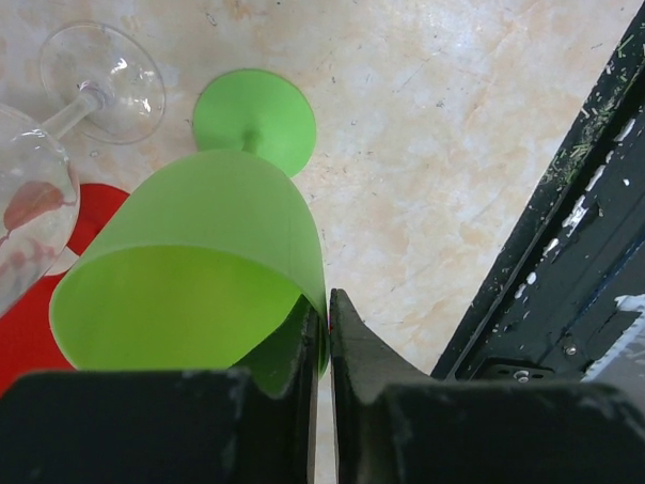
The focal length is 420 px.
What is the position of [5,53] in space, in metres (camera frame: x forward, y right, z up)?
(0.230, -0.175, 0.104)

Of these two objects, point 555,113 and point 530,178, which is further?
point 530,178

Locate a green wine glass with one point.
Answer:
[201, 256]

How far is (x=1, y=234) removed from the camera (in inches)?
4.83

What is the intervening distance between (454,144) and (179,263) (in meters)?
0.183

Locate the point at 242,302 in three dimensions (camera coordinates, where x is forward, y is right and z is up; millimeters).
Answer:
(176, -34, -26)

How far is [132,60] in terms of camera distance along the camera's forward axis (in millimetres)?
232

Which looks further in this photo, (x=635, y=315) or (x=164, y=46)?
(x=635, y=315)

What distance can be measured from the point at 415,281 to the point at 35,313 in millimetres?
253

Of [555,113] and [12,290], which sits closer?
[12,290]

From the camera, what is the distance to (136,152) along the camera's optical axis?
26.6 cm

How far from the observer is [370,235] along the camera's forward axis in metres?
0.307

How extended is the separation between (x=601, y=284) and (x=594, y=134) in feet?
0.430

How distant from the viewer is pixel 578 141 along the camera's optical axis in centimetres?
27.1

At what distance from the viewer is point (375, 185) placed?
0.281 meters

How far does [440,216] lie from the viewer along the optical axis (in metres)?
0.297

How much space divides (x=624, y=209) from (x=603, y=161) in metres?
0.046

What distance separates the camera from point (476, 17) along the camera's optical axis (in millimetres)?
220
